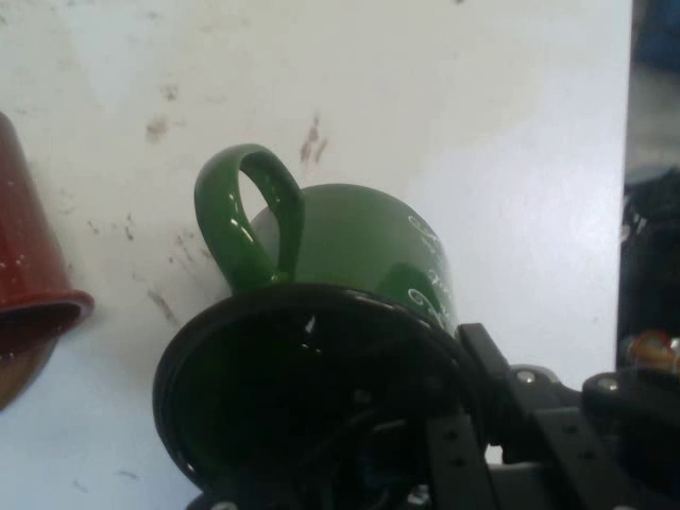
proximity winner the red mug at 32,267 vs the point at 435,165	red mug at 32,267
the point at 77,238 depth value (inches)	12.7
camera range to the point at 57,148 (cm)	32.7
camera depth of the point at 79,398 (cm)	32.0
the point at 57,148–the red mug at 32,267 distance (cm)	10.6
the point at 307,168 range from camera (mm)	324
